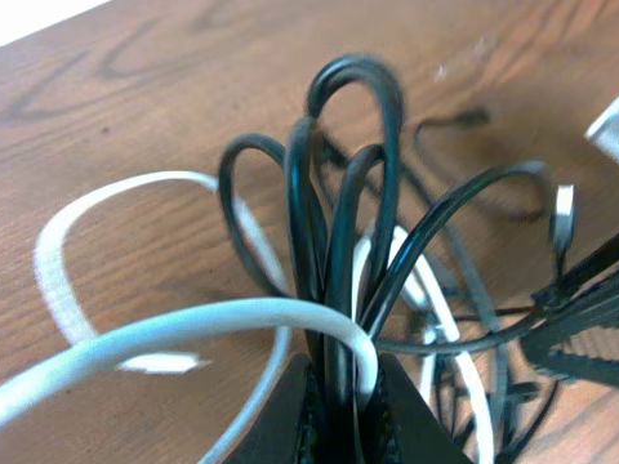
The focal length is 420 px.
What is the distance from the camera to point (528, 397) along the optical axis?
0.868ft

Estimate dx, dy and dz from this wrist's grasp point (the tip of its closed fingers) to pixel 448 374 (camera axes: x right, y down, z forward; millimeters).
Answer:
(85, 61, 177)

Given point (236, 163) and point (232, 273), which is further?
point (236, 163)

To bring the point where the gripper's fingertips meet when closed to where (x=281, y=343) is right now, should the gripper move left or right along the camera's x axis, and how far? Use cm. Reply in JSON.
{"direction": "left", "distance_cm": 2.7}

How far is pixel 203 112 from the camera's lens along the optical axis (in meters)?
0.394

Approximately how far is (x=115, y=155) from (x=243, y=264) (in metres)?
0.161

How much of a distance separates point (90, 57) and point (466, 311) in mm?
430

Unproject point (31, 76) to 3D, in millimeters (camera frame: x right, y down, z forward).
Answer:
(-271, -152, 433)

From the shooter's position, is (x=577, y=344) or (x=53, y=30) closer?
(x=577, y=344)

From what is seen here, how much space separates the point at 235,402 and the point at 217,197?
0.160 meters

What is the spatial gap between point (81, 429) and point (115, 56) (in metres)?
0.345

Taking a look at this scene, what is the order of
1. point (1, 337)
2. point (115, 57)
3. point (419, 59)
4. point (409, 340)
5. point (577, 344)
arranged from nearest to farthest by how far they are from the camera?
1. point (577, 344)
2. point (409, 340)
3. point (1, 337)
4. point (419, 59)
5. point (115, 57)

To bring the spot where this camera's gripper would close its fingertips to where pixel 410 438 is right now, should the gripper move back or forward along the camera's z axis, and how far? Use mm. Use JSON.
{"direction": "back", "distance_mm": 35}

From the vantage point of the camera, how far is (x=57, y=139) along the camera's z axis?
0.394 m

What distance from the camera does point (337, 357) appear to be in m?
0.082

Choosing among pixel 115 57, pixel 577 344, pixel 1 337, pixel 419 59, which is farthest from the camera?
pixel 115 57

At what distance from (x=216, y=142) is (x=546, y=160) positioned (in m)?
0.287

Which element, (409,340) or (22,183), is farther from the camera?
(22,183)

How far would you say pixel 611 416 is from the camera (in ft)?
0.833

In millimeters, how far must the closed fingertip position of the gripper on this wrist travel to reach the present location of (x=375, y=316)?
16

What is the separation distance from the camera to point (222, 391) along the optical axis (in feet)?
0.940

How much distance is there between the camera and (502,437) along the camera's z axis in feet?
0.828

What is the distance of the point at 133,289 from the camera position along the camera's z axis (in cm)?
32.4

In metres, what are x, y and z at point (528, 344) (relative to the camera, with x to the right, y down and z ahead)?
(0.105, 0.054, 0.192)

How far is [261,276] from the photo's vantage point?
0.311 m

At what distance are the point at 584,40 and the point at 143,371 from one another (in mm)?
498

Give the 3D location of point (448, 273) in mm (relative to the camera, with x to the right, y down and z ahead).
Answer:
(104, 32, 307)
